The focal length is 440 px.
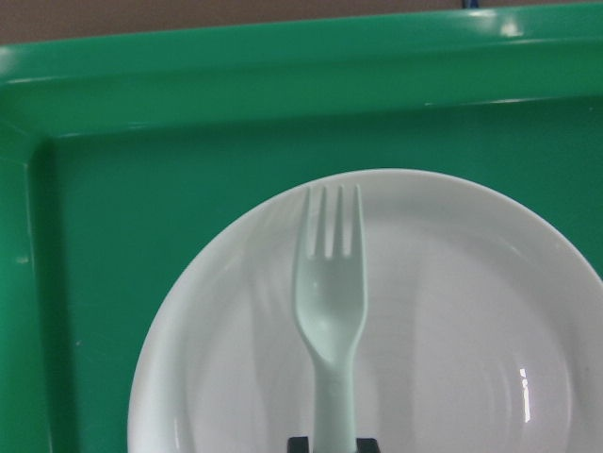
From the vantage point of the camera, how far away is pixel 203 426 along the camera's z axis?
6.73 inches

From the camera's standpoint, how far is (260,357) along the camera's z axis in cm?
17.3

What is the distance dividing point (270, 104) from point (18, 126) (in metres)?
0.10

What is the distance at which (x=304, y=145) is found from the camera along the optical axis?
7.14 inches

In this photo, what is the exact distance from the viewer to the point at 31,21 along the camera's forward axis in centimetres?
18.0

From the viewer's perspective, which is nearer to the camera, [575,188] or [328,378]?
[328,378]

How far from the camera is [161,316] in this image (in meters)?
0.16

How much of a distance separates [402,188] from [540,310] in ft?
0.25

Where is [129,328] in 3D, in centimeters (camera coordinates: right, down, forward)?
(-7.0, 4.1, 17.7)

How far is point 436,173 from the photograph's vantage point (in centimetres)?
18.3

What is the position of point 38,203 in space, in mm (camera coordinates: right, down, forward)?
(-107, -10, 177)

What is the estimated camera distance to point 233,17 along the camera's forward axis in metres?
0.18

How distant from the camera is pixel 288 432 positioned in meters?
0.17

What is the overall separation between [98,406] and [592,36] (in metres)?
0.23

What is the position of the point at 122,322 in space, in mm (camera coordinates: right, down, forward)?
(-72, 38, 177)

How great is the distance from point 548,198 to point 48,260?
0.21 metres

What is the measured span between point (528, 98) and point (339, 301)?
117mm

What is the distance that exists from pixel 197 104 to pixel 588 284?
0.543 feet

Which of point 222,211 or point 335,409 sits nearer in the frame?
point 335,409

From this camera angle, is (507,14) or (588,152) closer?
(507,14)

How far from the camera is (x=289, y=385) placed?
0.569ft
